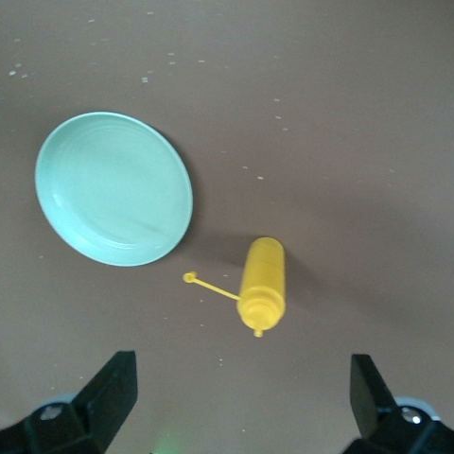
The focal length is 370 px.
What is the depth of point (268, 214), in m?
0.482
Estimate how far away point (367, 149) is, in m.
0.447
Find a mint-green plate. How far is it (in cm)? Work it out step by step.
Location: (113, 183)
Edge pixels: (55, 130), (173, 247)
Size in the image = √((173 − 55)² + (247 − 130)²) = 166 px
Actual size ≈ 19.8 cm
Depth = focal length × actual size ÷ size in the image = 370 × 19.8 ÷ 166 = 44.1 cm
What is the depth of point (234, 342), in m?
0.556
